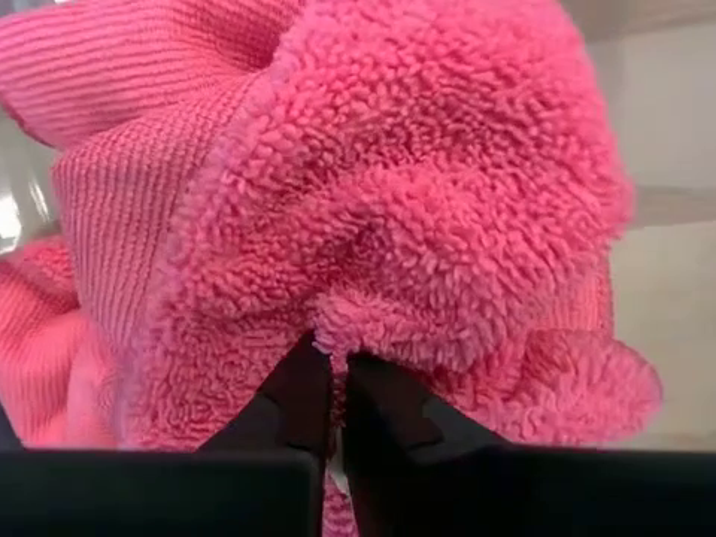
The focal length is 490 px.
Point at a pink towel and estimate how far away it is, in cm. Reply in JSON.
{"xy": [407, 194], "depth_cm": 8.6}
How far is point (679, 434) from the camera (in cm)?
18.4
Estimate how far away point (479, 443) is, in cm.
6.0
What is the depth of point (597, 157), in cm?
8.5
